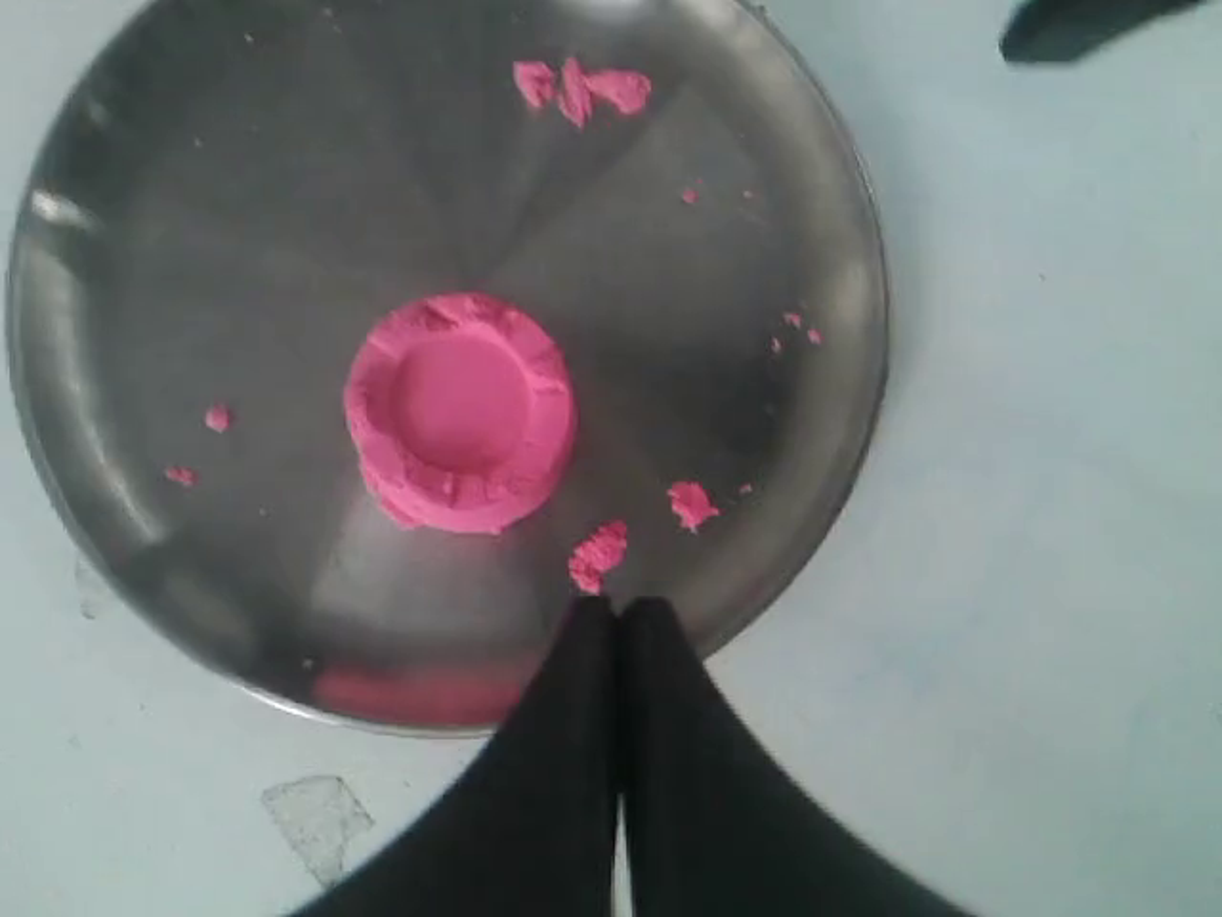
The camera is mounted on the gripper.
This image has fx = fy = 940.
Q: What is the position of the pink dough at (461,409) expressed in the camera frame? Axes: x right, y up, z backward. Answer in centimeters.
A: (-4.1, 0.2, -25.8)
